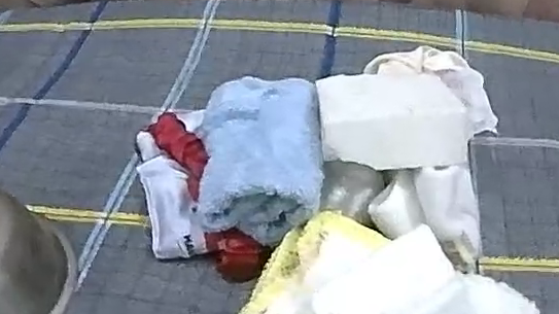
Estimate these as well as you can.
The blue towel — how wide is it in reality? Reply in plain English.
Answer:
Best guess: 58 millimeters.
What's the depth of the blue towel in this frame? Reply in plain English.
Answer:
I'd say 289 millimeters.
